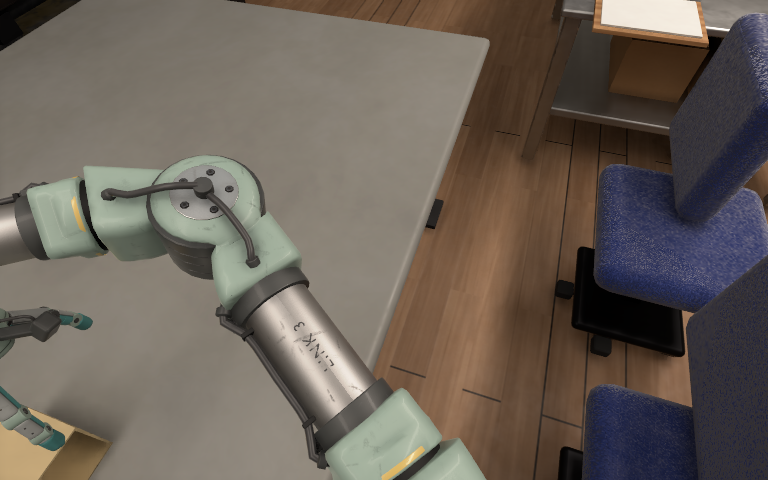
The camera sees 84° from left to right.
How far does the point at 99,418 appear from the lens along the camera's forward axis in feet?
2.307

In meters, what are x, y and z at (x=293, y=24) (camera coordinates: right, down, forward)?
(-0.313, -0.745, 1.467)

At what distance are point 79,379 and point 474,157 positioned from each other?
1.814 metres

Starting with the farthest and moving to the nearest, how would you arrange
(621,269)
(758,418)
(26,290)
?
1. (621,269)
2. (26,290)
3. (758,418)

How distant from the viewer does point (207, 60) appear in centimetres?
134.4

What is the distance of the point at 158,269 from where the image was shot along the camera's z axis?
876 millimetres

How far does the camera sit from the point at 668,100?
1828mm

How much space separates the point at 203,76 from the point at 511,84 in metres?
1.799

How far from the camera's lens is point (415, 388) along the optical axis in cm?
145.0

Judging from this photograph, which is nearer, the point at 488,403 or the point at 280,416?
the point at 280,416

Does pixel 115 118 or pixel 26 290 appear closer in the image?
pixel 26 290

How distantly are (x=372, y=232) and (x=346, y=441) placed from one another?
644 millimetres

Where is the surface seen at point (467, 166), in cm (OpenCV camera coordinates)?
(40.9, -36.0, 208.1)

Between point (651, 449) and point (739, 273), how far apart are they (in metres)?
0.561

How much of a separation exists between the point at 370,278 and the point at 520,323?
0.936 meters

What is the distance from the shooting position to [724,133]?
1035mm

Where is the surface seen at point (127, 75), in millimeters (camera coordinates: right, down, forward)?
(-788, -506, 1305)

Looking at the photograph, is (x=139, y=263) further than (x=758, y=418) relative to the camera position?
Yes

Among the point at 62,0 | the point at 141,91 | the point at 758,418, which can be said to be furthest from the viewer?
the point at 62,0

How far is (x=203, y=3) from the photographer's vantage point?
1577mm

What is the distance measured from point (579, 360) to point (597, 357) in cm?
6.7

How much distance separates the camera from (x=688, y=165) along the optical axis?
1.185 m

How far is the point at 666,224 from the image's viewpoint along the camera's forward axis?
120.1 centimetres
